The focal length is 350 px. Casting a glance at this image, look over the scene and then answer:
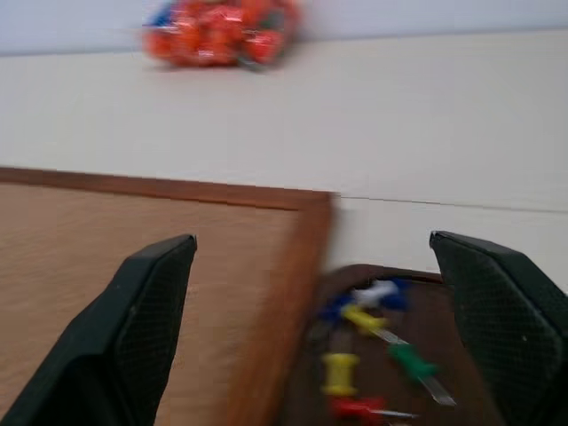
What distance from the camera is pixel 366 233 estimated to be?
19.4 cm

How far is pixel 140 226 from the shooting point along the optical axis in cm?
20.8

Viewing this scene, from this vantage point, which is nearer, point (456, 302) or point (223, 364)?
point (456, 302)

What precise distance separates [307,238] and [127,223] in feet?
0.367

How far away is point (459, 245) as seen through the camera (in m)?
0.087

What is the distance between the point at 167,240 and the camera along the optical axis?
9.4 cm

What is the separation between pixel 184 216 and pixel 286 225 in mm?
64

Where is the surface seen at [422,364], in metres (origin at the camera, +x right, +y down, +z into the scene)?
(0.052, 0.055, 0.126)

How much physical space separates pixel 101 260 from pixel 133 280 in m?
0.137

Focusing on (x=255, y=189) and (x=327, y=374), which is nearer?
(x=327, y=374)

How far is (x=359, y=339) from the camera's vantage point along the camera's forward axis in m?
0.138

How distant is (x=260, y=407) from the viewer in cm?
11.8

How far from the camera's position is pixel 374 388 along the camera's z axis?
123mm

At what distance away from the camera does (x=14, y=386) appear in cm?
13.6

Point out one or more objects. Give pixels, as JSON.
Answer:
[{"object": "tray", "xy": [444, 303]}]

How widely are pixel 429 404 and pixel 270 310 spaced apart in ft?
0.223

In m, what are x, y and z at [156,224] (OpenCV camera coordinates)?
(-0.073, 0.007, 0.209)

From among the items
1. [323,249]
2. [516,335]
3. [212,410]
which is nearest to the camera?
[516,335]
